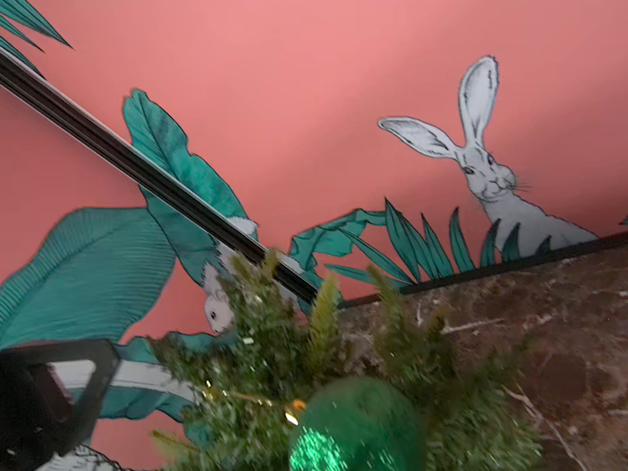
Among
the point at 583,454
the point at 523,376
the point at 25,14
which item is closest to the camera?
the point at 583,454

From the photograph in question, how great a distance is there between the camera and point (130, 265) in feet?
2.528

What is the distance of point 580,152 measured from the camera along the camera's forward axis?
0.437 metres

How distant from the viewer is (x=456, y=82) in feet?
1.483

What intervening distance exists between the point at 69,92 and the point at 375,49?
1.839 ft

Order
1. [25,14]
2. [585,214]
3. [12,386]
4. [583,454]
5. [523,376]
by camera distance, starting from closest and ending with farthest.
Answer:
1. [12,386]
2. [583,454]
3. [523,376]
4. [585,214]
5. [25,14]

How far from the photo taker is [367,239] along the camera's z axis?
2.391 feet

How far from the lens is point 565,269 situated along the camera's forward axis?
493 mm

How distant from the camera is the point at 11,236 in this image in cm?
68.9

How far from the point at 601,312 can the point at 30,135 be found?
2.958ft

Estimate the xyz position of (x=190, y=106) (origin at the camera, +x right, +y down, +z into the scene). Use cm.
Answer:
(-18.5, -18.3, 66.6)

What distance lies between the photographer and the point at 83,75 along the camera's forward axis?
0.714 metres

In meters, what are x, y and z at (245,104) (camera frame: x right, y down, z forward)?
(-0.094, -0.175, 0.615)

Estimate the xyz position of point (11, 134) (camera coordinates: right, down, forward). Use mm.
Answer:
(-481, -146, 732)

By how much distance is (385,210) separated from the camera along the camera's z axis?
65.4 cm

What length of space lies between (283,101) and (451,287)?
1.260 ft

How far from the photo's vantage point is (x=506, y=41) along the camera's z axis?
39.8cm

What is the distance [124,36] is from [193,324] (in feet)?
1.512

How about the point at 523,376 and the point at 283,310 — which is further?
the point at 523,376

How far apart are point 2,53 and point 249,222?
0.450 metres

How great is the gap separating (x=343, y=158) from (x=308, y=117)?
76 millimetres

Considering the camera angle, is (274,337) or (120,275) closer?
(274,337)

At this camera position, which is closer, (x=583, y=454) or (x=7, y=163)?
(x=583, y=454)
